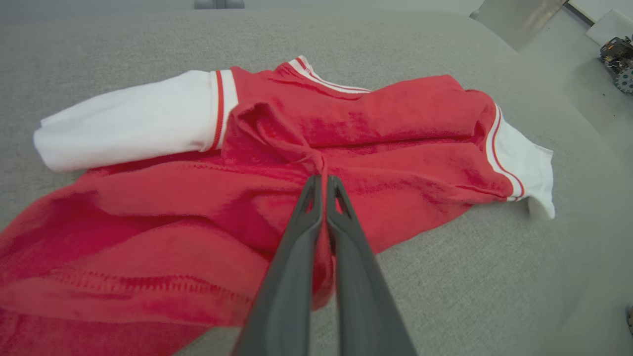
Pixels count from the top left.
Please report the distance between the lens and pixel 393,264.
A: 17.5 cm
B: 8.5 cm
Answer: A
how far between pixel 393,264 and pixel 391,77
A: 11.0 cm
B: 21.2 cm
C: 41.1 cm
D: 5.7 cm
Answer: B
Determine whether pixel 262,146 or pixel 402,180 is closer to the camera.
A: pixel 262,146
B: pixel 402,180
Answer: A
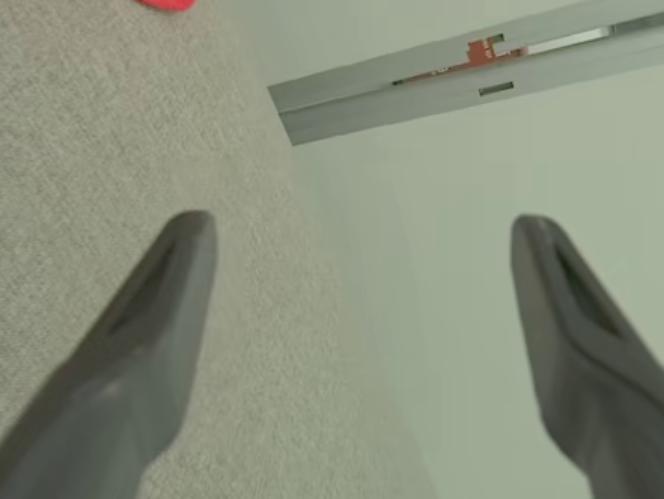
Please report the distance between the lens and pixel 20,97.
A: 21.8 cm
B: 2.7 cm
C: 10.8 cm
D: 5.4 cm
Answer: A
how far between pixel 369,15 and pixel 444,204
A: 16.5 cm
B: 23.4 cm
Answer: B
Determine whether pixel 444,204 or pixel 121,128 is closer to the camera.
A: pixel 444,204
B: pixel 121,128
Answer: B
